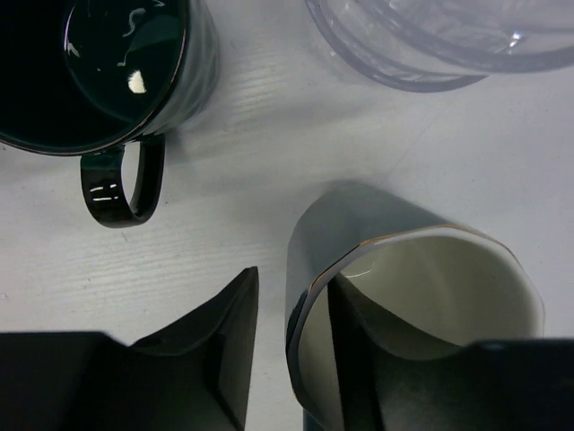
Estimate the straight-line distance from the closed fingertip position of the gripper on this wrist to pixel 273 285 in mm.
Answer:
80

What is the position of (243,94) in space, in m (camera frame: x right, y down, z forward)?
(-0.027, -0.068, 0.190)

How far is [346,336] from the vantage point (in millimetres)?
93

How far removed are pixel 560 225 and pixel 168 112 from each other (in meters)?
0.240

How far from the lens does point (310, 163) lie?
0.668ft

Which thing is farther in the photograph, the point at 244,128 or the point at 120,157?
the point at 244,128

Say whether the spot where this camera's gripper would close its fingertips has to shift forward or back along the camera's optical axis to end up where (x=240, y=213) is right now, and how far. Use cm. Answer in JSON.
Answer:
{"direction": "forward", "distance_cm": 6.0}

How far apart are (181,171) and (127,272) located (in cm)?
7.3

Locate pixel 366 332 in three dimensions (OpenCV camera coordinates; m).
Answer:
(0.016, 0.025, 0.078)

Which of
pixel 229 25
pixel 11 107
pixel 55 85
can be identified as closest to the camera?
pixel 11 107

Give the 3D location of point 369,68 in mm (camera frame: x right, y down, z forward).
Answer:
(41, -82, 190)

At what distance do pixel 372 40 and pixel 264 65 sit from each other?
0.194 feet

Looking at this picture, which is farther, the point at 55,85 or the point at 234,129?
the point at 234,129

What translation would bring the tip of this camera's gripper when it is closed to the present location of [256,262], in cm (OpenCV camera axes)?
(-2.2, 0.8, 7.0)

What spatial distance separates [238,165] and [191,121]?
3.5cm

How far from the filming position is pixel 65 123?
0.140 meters

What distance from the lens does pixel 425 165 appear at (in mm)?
207

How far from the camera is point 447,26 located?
186 millimetres

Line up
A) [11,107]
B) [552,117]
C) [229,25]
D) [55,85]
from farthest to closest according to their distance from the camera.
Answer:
[552,117], [229,25], [55,85], [11,107]

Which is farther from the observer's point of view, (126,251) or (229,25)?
(126,251)

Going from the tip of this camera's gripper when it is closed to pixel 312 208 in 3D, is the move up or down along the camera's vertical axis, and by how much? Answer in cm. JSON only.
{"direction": "up", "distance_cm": 2.5}

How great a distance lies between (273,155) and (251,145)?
0.043 ft

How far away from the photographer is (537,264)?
0.755ft

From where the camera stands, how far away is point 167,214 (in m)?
0.208

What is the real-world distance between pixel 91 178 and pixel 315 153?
11.6cm

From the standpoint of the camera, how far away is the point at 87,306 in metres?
0.223

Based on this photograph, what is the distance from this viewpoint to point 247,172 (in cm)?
20.3
